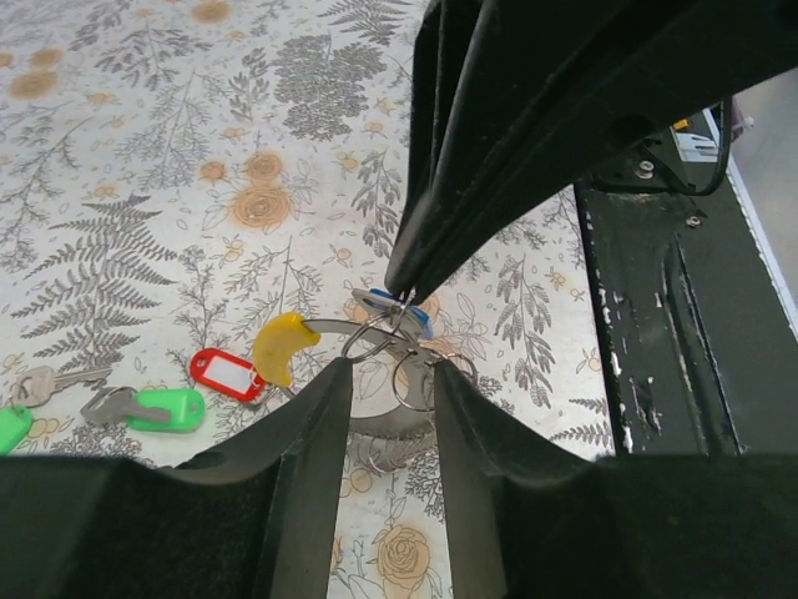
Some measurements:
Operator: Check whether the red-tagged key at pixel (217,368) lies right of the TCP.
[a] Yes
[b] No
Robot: b
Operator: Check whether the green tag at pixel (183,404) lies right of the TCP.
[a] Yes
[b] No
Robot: b
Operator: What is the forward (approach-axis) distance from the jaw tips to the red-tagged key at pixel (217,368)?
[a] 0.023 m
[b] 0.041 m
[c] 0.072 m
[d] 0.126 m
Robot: c
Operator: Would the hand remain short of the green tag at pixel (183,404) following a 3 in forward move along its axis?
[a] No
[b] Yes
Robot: a
